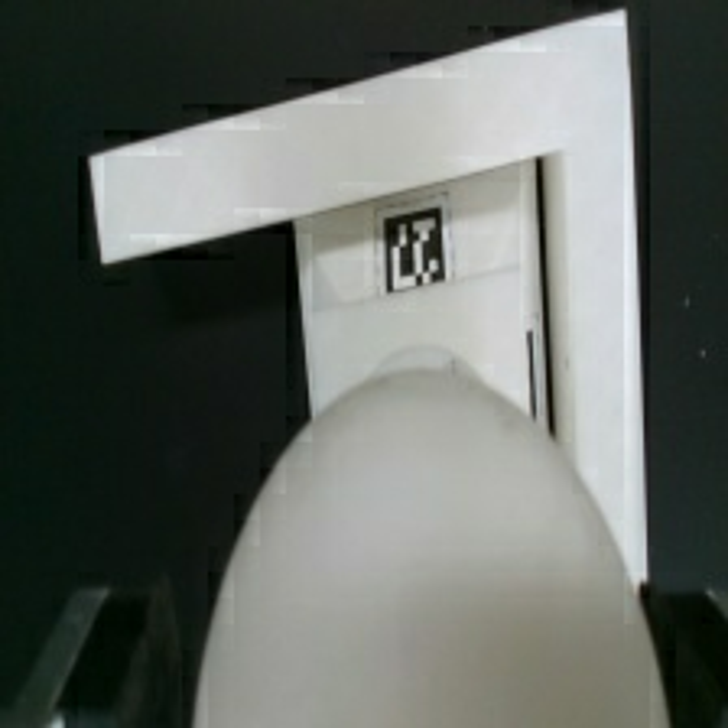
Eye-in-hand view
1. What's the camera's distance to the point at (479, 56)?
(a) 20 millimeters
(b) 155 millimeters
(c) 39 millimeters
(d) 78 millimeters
b
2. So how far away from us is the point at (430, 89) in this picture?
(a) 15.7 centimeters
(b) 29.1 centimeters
a
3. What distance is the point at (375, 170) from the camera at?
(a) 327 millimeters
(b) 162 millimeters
b
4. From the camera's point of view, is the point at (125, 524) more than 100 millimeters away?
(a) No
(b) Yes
b
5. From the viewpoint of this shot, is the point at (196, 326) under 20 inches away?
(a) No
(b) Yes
b
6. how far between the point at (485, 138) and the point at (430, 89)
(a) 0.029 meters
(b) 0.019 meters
b
